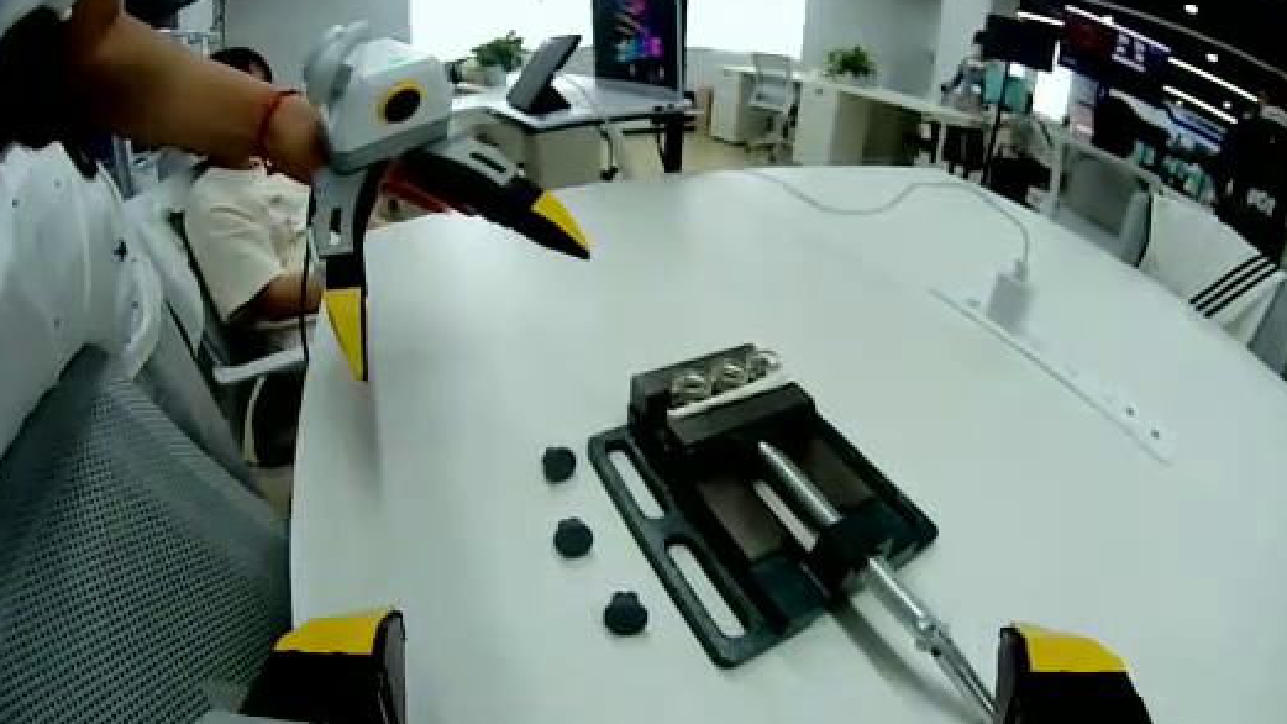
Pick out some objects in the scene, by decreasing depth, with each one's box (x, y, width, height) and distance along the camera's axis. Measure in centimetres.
- white cabinet: [709, 72, 62, 71], 396.9 cm
- gray mesh chair: [748, 52, 50, 101], 355.1 cm
- green potted plant: [825, 44, 52, 40], 331.2 cm
- white cabinet: [793, 82, 77, 84], 326.1 cm
- green potted plant: [472, 32, 54, 54], 244.3 cm
- computer monitor: [981, 15, 79, 57], 227.6 cm
- white power strip: [931, 289, 245, 176], 35.8 cm
- black knob: [541, 447, 35, 37], 27.0 cm
- black knob: [553, 519, 40, 39], 23.1 cm
- black knob: [603, 591, 44, 44], 19.7 cm

